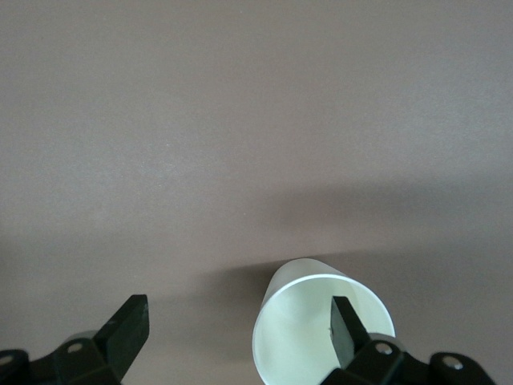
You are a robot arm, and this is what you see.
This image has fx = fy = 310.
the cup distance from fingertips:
8.0 cm
